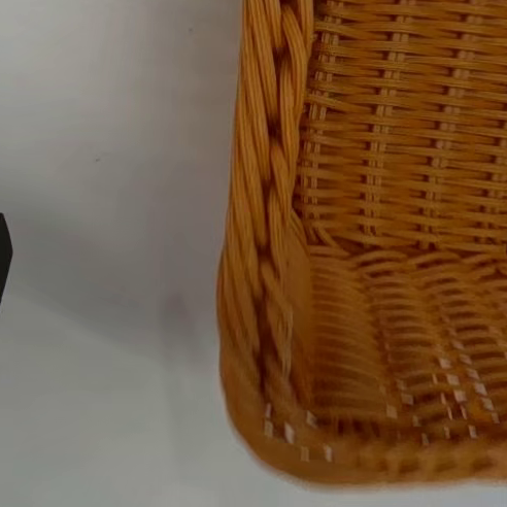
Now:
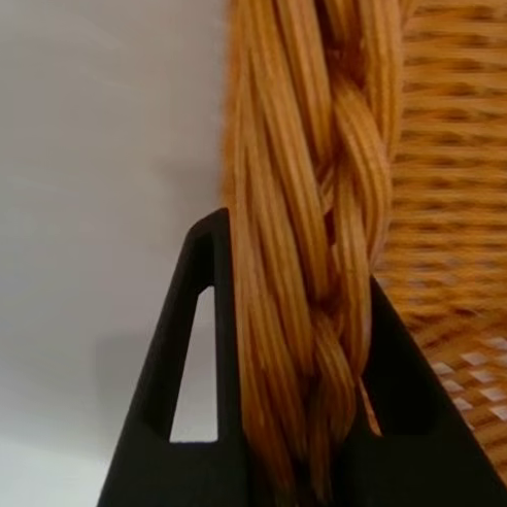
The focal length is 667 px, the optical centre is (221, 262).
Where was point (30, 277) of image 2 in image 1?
[142, 197]
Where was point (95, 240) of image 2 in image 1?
[192, 170]
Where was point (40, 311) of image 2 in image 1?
[149, 228]
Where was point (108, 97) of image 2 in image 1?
[205, 56]
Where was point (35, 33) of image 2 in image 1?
[155, 7]
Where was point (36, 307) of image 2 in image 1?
[146, 224]
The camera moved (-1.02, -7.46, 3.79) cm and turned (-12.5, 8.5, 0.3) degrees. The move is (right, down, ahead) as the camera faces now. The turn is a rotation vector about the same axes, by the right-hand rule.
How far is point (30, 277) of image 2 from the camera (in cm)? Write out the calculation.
In image 1: (142, 197)
Lens distortion: small
Corrected for the turn = (142, 197) rotated by (12.5, -8.5, -0.3) degrees = (32, 40)
Parallax in y = 40 − 277 = -237 px
Pixels from centre = 40 − 262 = -222 px
Depth = (focal length × move down − pixels from centre × move ahead) ÷ parallax = (667 × (-7.46) − (-222) × 3.79) ÷ (-237) = (-4975.82 − (-841.38)) ÷ (-237) = -4134.44 ÷ (-237) = 17.4 cm
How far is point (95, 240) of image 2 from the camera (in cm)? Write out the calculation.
In image 1: (192, 170)
Lens distortion: small
Corrected for the turn = (192, 170) rotated by (12.5, -8.5, -0.3) degrees = (86, 11)
Parallax in y = 11 − 240 = -229 px
Pixels from centre = 11 − 262 = -251 px
Depth = (focal length × move down − pixels from centre × move ahead) ÷ parallax = (667 × (-7.46) − (-251) × 3.79) ÷ (-229) = (-4975.82 − (-951.29)) ÷ (-229) = -4024.53 ÷ (-229) = 17.6 cm
